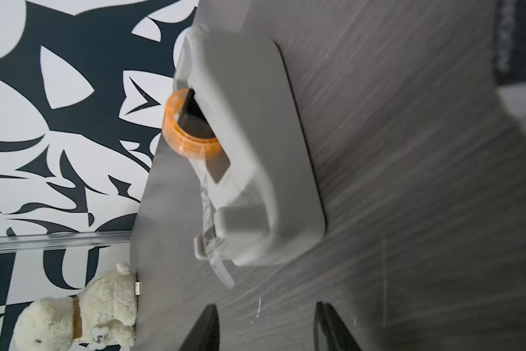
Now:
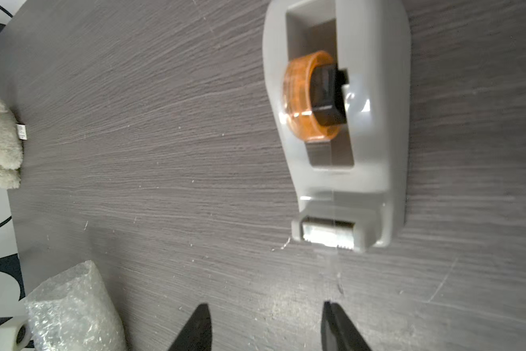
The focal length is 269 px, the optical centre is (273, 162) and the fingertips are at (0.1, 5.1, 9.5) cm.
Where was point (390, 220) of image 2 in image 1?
[274, 201]
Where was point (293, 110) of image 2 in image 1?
[177, 139]
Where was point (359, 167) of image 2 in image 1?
[234, 165]
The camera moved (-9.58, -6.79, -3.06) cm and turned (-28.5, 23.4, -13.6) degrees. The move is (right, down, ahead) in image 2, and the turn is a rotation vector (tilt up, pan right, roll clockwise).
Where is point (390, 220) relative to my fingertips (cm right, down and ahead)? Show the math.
In image 1: (274, 201)
Lens distortion: small
Without the rotation = (274, 201) rotated by (28.5, -23.4, 13.6) degrees = (160, 43)
Shift in x = 160 − 390 = -230 px
Pixels from centre = 160 − 273 = -113 px
Depth = (focal length × move right − pixels from centre × move ahead) / shift = (269 × (-9.58) − (-113) × (-3.06)) / (-230) = (-2577.02 − 345.78) / (-230) = -2922.8 / (-230) = 12.7 cm
Right of the camera ≈ 5.6 cm
Down from the camera ≈ 2.6 cm
Offset = (right, down, depth) − fingertips = (5.6, 2.6, 12.7) − (0.1, 5.1, 9.5) = (5.5, -2.5, 3.2) cm
Between the fingers? no
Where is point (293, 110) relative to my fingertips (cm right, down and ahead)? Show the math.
In image 1: (177, 139)
Lens distortion: small
Without the rotation = (177, 139) rotated by (28.5, -23.4, 13.6) degrees = (4, -112)
Shift in x = 4 − 293 = -289 px
Pixels from centre = 4 − 273 = -269 px
Depth = (focal length × move right − pixels from centre × move ahead) / shift = (269 × (-9.58) − (-269) × (-3.06)) / (-289) = (-2577.02 − 823.14) / (-289) = -3400.16 / (-289) = 11.8 cm
Right of the camera ≈ 0.9 cm
Down from the camera ≈ -2.1 cm
Offset = (right, down, depth) − fingertips = (0.9, -2.1, 11.8) − (0.1, 5.1, 9.5) = (0.8, -7.2, 2.3) cm
Between the fingers? no
